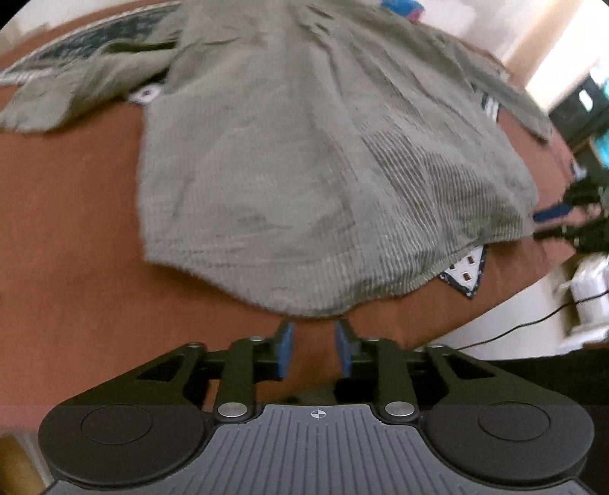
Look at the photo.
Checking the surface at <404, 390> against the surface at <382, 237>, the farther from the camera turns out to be the surface at <382, 237>.
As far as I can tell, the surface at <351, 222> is 18 cm from the camera.
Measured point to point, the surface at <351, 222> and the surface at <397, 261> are 4 cm apart.
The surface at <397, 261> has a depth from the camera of 19 cm.
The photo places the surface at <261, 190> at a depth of 18 cm.
